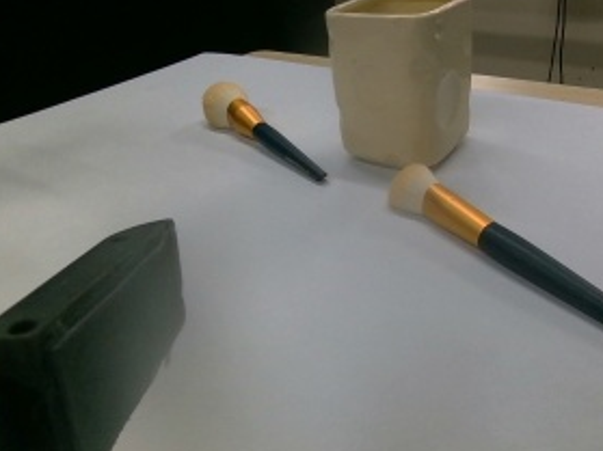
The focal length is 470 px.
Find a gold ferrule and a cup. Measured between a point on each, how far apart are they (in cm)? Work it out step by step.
Gold ferrule: pixel (450, 210), depth ≈ 26.6 cm
Cup: pixel (398, 31), depth ≈ 27.8 cm
Difference in the image plane ≈ 11.0 cm
Depth difference = 27.8 − 26.6 = 1.2 cm
Straight-line distance = √(difference in the image plane² + depth difference²) = √(11.0² + 1.2²) = 11.1 cm
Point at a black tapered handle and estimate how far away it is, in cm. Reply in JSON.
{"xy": [504, 244], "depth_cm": 23.9}
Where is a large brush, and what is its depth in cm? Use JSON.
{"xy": [420, 197], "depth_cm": 28.2}
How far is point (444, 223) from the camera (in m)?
0.270
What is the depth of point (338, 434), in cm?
17.7
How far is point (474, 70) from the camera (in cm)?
161.5
